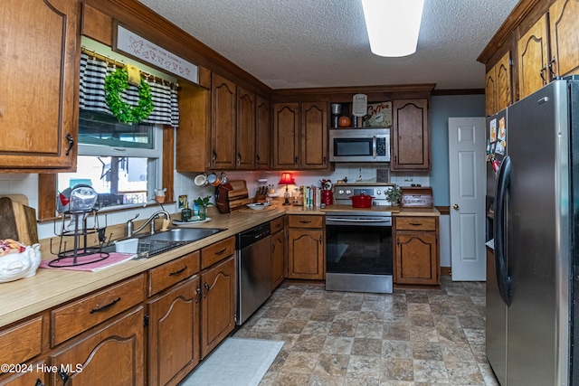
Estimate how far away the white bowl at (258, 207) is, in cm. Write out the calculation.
Opposite edges: (247, 207), (269, 205)
Real span ≈ 25.8 cm
Apparent span = √((269 - 247)² + (207 - 205)²) = 22 px
Focal length ≈ 360 px
Depth = focal length · real span / apparent span = 360 · 25.8 / 22 = 422.2 cm
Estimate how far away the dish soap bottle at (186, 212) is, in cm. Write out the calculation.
Opposite edges: (186, 200), (186, 222)
Real span ≈ 17.9 cm
Apparent span = 222 - 200 = 22 px
Depth = focal length · real span / apparent span = 360 · 17.9 / 22 = 292.9 cm
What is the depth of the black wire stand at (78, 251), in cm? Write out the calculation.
Opposite edges: (52, 259), (106, 259)
Real span ≈ 27.6 cm
Apparent span = 106 - 52 = 54 px
Depth = focal length · real span / apparent span = 360 · 27.6 / 54 = 184.0 cm
